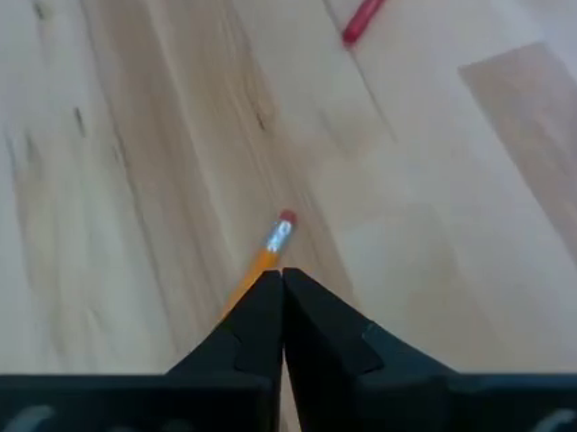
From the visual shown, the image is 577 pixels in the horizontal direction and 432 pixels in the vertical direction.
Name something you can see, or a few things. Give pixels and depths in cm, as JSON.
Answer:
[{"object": "orange pencil", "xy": [266, 251], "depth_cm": 18.1}]

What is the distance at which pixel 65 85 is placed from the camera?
0.691 feet

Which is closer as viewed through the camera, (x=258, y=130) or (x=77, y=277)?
(x=77, y=277)

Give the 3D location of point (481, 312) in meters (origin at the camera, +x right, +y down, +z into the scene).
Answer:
(0.073, 0.037, 0.176)

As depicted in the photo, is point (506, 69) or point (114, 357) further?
point (506, 69)

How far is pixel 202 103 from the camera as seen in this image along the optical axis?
208 mm

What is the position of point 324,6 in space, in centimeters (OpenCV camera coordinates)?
(1.8, -10.9, 22.8)

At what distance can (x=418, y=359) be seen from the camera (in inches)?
2.54

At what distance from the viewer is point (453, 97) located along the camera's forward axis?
208 millimetres

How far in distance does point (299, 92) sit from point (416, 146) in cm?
5.9

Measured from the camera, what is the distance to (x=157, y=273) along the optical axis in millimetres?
179

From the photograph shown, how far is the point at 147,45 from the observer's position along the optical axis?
0.720 feet

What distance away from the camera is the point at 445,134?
20.2 cm

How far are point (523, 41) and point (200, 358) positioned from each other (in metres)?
0.23

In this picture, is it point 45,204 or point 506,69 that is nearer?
point 45,204

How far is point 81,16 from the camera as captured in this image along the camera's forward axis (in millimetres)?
226

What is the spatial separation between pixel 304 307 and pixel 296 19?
0.607 ft
